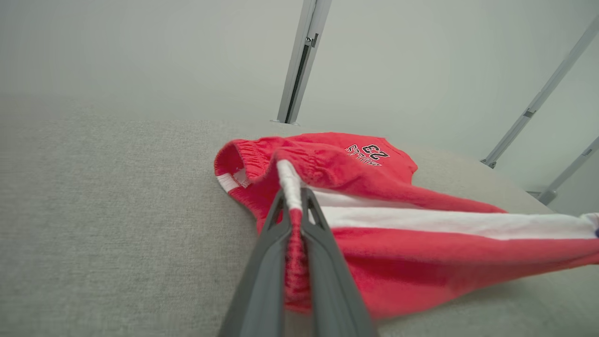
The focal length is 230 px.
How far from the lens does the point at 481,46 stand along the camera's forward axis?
75.4 centimetres

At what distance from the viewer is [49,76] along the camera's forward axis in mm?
557

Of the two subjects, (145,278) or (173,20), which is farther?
(173,20)

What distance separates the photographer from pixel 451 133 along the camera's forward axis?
0.971 m

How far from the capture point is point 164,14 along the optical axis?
54.0 centimetres

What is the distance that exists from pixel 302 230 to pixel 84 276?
0.504 feet

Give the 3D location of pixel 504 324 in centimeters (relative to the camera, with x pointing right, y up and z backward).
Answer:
(18.5, -13.5, -19.9)

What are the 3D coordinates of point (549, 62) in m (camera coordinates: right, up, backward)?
(0.974, 0.450, -0.844)

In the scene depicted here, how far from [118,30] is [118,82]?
0.433ft

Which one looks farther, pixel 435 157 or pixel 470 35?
pixel 470 35

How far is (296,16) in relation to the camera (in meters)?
0.603

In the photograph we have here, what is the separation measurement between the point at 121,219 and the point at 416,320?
245 mm

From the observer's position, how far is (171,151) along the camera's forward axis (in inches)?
10.20

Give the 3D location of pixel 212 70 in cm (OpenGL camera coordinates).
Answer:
(-24.9, 30.2, -63.9)

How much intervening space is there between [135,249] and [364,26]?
0.750 metres

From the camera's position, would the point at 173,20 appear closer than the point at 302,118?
Yes

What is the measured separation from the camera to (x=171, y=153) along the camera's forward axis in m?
0.256

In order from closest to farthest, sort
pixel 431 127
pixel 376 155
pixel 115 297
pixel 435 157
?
pixel 115 297, pixel 376 155, pixel 435 157, pixel 431 127

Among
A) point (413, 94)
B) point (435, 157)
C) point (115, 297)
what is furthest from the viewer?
point (413, 94)

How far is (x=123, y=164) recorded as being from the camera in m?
0.222

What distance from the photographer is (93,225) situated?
0.163 metres

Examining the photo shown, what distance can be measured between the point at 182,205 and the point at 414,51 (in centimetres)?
81.9

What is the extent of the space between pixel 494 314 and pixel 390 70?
0.730 m
